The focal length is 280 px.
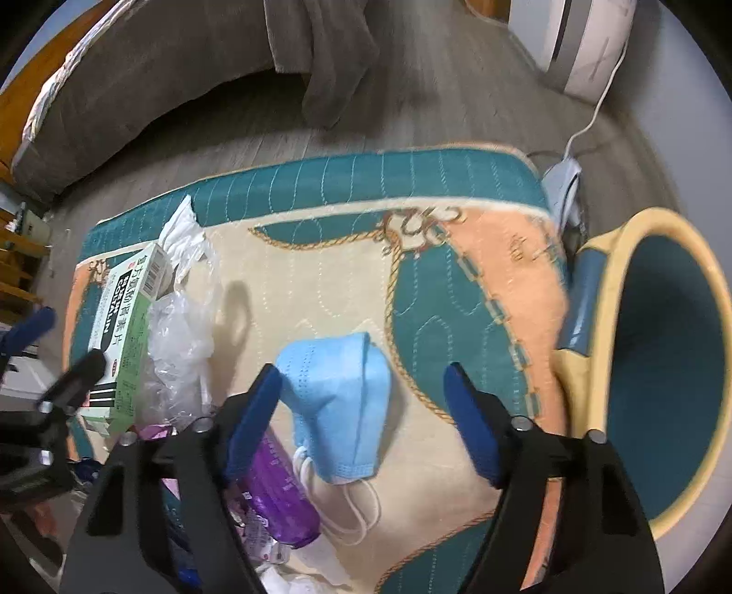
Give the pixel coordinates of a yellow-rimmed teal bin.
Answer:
(613, 320)

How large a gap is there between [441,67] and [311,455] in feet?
2.79

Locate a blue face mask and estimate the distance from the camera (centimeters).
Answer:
(339, 402), 12.0 centimeters

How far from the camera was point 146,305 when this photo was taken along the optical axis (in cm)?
14.4

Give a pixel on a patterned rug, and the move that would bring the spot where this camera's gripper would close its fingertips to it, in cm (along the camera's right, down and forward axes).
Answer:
[320, 265], offset (-2.6, -5.7, 3.9)

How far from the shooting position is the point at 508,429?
0.07m

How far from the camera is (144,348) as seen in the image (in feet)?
0.44

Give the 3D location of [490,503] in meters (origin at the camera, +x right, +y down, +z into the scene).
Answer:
(0.071, 0.112, 0.113)

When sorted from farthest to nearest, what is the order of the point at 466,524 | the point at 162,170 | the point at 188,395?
1. the point at 162,170
2. the point at 188,395
3. the point at 466,524

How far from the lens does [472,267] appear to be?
151 mm

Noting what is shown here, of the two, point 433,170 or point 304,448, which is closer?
point 304,448

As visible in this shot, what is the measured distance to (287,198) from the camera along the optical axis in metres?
0.18

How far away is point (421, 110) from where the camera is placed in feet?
1.63

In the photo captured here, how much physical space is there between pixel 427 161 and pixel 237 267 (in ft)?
0.48

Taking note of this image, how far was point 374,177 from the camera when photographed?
0.17 m

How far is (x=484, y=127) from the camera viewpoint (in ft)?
1.53

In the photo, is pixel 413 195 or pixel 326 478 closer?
pixel 326 478

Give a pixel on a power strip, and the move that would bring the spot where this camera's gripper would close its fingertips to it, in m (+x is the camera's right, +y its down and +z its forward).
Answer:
(565, 183), offset (0.314, -0.216, 0.195)

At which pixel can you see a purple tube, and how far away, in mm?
(279, 494), 117 mm

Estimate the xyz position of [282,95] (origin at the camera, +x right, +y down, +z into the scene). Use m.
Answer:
(-0.209, -0.539, 0.578)

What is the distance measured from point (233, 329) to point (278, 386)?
83 millimetres

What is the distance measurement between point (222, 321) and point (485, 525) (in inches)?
8.25
